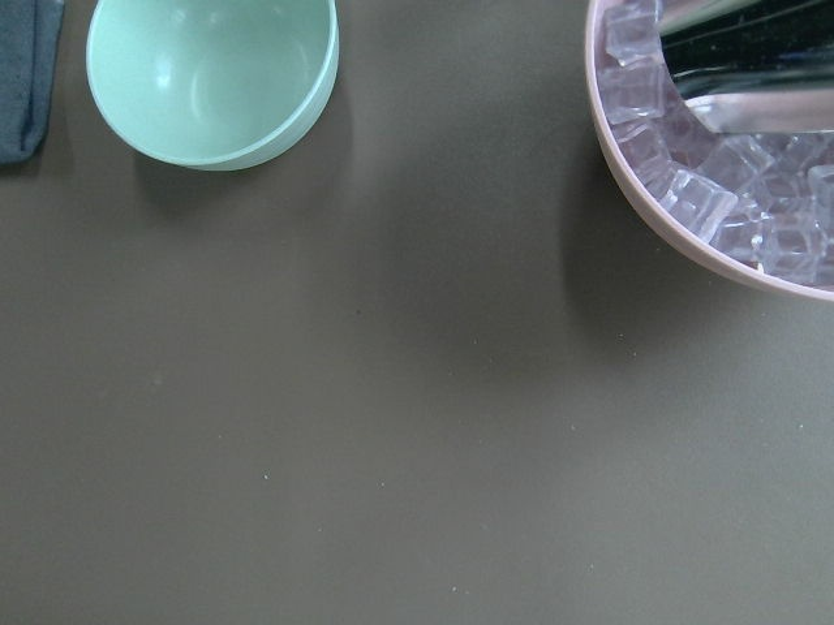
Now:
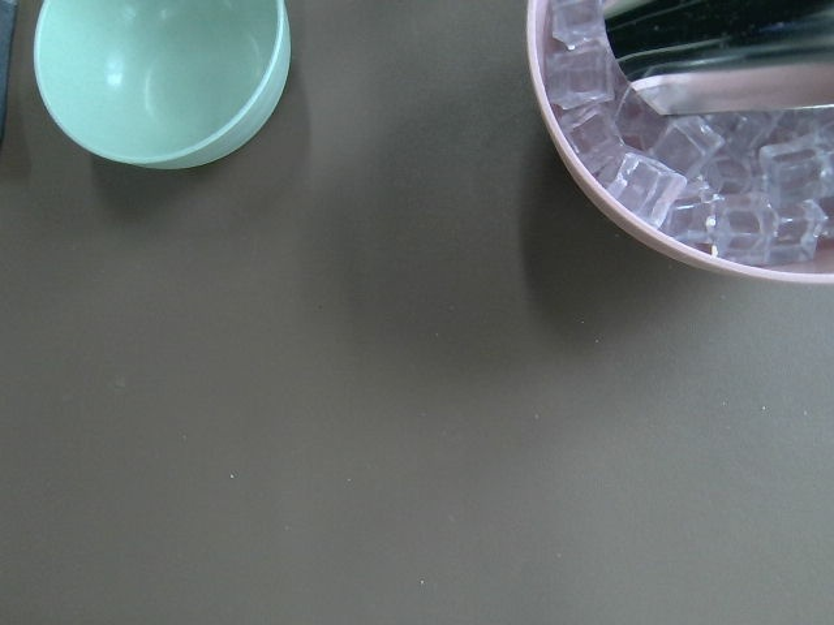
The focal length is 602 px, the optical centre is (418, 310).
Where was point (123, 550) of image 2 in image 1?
[154, 546]
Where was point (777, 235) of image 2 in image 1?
[825, 255]
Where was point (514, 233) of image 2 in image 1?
[554, 245]
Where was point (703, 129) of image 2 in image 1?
[752, 148]
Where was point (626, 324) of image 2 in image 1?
[664, 339]
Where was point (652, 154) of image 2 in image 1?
[701, 171]
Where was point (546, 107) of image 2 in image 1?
[602, 122]
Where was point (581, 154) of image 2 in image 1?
[631, 168]
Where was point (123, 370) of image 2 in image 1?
[160, 367]
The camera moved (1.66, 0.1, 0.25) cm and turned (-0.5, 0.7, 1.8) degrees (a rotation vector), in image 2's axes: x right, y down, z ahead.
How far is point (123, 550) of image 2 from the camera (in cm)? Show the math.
In image 1: (154, 546)
Lens distortion: small
Corrected for the turn = (154, 546) rotated by (0.5, -0.7, -1.8) degrees = (154, 550)
Parallax in x = 154 − 123 = 31 px
Pixels from centre = 154 − 418 = -264 px
Depth = (focal length × move right − pixels from centre × move ahead) ÷ parallax = (602 × 1.66 − (-264) × 0.25) ÷ 31 = (999.32 − (-66)) ÷ 31 = 1065.32 ÷ 31 = 34.4 cm
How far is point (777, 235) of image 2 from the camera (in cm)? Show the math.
In image 1: (825, 255)
Lens distortion: small
Corrected for the turn = (825, 255) rotated by (0.5, -0.7, -1.8) degrees = (813, 238)
Parallax in x = 813 − 777 = 36 px
Pixels from centre = 813 − 418 = 395 px
Depth = (focal length × move right − pixels from centre × move ahead) ÷ parallax = (602 × 1.66 − 395 × 0.25) ÷ 36 = (999.32 − 98.75) ÷ 36 = 900.57 ÷ 36 = 25.0 cm
